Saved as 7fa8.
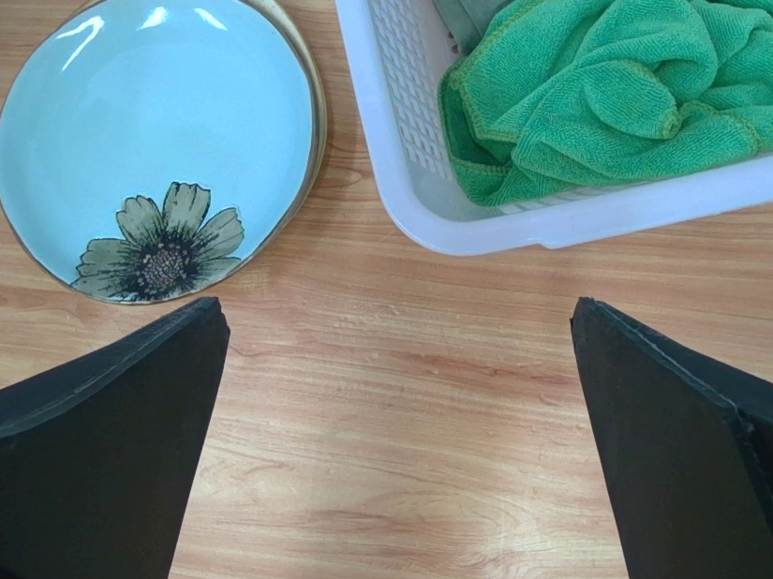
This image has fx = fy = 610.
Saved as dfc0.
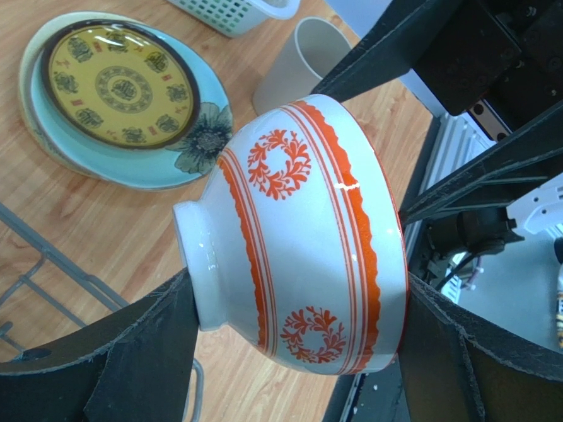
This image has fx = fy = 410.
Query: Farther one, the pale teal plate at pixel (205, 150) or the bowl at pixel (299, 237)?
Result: the pale teal plate
